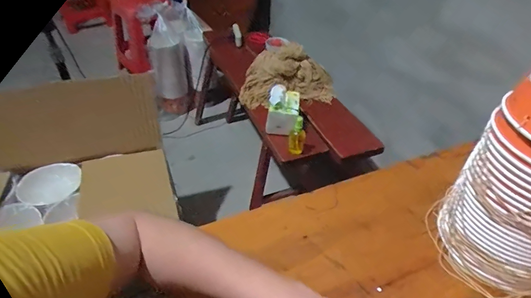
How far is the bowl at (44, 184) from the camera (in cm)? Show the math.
Endpoints: (15, 194), (81, 175)
Physical span ≈ 19.5 cm
Span in pixels = √((81 - 15)² + (194 - 175)²) = 69 px
Focal length ≈ 330 px
Depth = focal length × physical span / span in pixels = 330 × 19.5 / 69 = 93.3 cm
